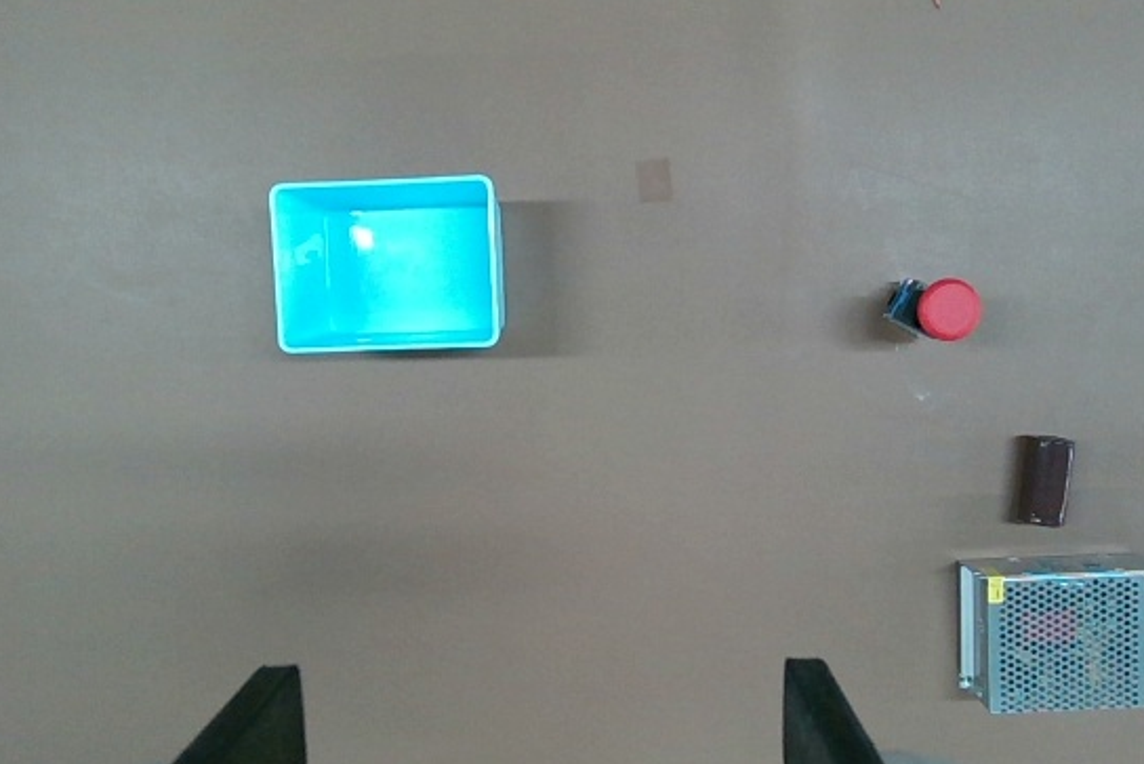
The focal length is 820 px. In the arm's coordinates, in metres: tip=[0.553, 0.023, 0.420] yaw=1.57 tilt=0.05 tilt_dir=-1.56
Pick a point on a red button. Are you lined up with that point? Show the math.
Red button: pixel (951, 302)
Going straight down, the gripper lands at: (615, 406)
Gap right in the picture ≈ 0.211 m
Gap up in the picture ≈ 0.072 m
Picture right, in the arm's axes = (cos(yaw), sin(yaw)) = (cos(1.57), sin(1.57)) = (0.001, 1.000)
Picture up, in the arm's axes = (-sin(yaw), cos(yaw)) = (-1.000, 0.001)
Move = gap right × picture right + gap up × picture up = 0.211 × (0.001, 1.000) + 0.072 × (-1.000, 0.001) = (-0.072, 0.211) m
Goal = tip + move = (0.553, 0.023) + (-0.072, 0.211) = (0.481, 0.234) m
Length of the move = √((-0.072)² + 0.211²) = 0.223 m
Lined up (within 0.02 m)? 0.223 ≥ 0.02, so no
